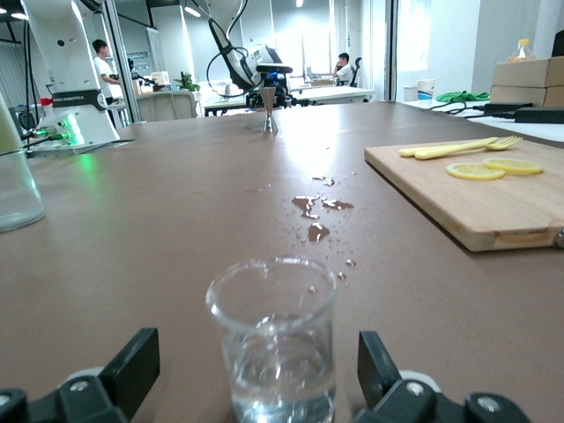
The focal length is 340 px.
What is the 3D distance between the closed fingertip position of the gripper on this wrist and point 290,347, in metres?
0.024

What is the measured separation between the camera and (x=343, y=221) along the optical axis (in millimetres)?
329

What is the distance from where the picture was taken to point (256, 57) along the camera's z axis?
1001 millimetres

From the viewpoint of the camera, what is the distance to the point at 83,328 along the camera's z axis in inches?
8.23

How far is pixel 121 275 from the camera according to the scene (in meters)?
0.267

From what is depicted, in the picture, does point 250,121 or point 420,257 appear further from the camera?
point 250,121

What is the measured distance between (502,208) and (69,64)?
3.245 ft

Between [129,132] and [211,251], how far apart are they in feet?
3.590

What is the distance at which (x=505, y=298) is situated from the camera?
20.2cm

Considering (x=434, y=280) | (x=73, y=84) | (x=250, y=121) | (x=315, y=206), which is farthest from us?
(x=250, y=121)

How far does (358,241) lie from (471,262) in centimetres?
8.6

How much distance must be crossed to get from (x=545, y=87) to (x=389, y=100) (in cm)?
71.8

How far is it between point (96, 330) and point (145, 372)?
9.3 cm

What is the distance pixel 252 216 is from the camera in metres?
0.362

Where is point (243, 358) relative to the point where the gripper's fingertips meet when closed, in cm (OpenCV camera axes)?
(-1.0, 1.4, 0.9)

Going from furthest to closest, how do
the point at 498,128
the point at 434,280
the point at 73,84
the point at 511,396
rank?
the point at 73,84 > the point at 498,128 > the point at 434,280 > the point at 511,396

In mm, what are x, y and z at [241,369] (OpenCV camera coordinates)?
(-21, 77, 166)

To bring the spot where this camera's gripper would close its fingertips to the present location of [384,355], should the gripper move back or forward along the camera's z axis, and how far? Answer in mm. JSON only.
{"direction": "back", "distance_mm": 38}

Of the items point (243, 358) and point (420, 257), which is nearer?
point (243, 358)

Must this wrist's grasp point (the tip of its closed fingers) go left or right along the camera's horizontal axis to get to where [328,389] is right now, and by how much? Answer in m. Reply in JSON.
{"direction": "right", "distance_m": 0.031}

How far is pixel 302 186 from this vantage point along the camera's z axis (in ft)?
1.461

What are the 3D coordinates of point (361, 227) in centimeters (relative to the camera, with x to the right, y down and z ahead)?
(7.1, 1.4, 31.3)

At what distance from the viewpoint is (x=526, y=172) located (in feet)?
1.171

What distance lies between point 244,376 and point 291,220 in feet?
0.641

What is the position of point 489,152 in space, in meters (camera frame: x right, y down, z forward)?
(0.280, -0.082, 0.461)

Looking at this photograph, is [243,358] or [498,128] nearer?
[243,358]

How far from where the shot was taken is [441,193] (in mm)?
326
